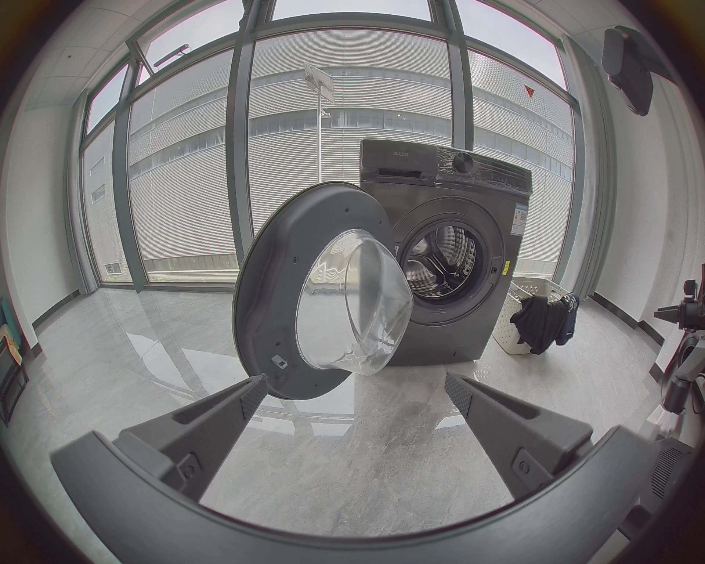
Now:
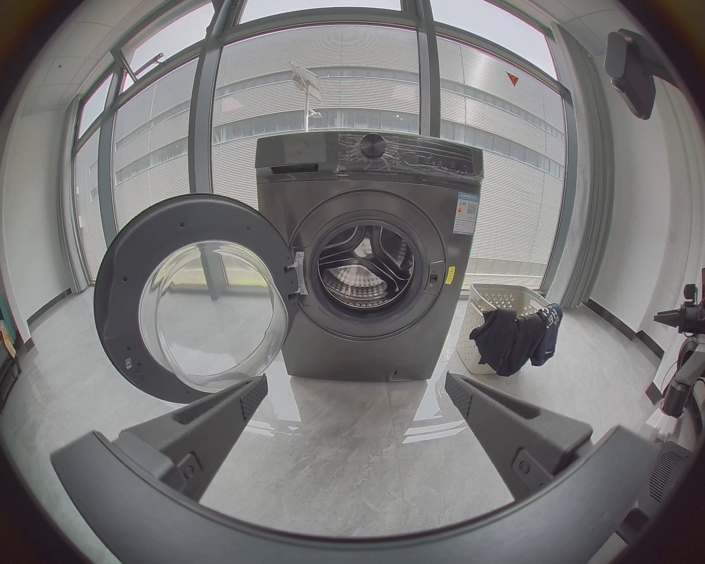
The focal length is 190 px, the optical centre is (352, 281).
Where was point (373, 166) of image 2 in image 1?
[462, 179]
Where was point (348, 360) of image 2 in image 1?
[418, 344]
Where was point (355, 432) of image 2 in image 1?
[431, 408]
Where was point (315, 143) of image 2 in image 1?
[416, 153]
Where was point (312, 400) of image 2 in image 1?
[384, 386]
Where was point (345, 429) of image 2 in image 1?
[422, 407]
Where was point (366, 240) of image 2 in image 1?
[424, 238]
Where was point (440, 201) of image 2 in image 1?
[504, 209]
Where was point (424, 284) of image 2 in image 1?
[487, 275]
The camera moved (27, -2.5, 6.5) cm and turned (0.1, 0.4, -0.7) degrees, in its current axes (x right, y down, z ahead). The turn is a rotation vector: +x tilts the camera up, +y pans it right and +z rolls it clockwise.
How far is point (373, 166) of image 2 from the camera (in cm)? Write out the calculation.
In image 1: (462, 179)
Lens distortion: too large to triangulate
Depth by eye ≈ 40.0 cm
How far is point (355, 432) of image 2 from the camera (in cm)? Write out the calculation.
In image 1: (431, 408)
Lens distortion: too large to triangulate
Depth by eye ≈ 52.5 cm
